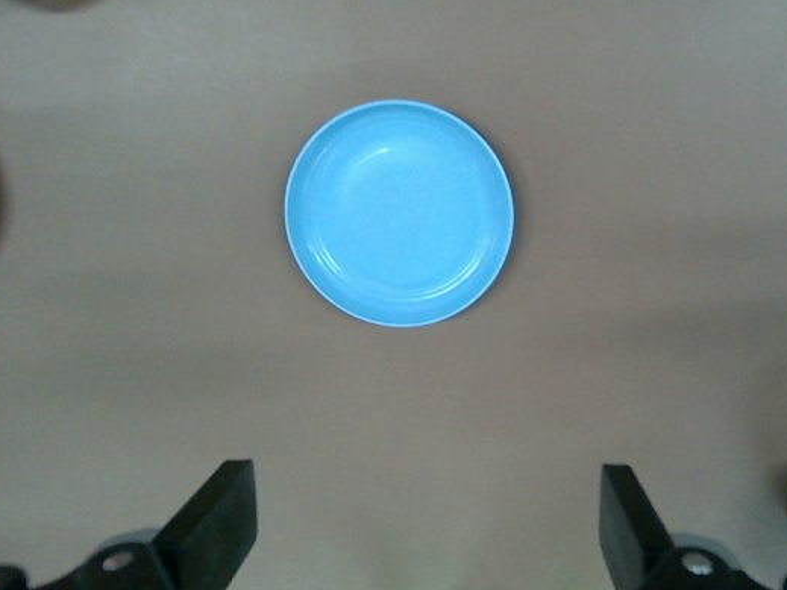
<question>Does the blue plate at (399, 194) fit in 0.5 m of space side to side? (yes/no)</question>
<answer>yes</answer>
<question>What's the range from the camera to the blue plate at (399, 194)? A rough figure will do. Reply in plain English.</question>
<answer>Measured from the camera, the blue plate at (399, 194) is 0.52 m away.</answer>
